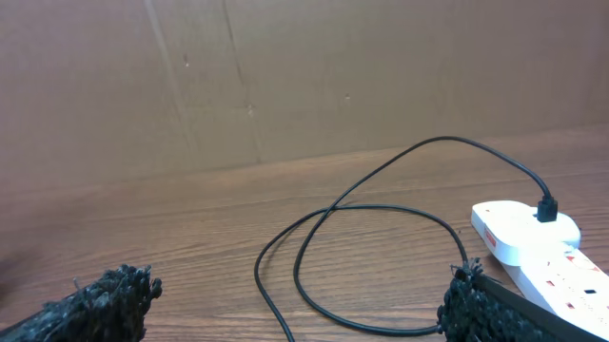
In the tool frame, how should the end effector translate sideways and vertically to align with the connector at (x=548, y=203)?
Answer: Right: 21.5 centimetres / down: 6.7 centimetres
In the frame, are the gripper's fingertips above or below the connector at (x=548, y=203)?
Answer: Below
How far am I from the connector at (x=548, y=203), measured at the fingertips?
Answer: 27.6 centimetres
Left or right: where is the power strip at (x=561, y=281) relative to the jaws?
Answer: Right
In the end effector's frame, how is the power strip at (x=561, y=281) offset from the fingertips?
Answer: Right: 21.7 centimetres / down: 12.1 centimetres / forward: 12.4 centimetres
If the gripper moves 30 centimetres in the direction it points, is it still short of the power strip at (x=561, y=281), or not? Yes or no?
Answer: No
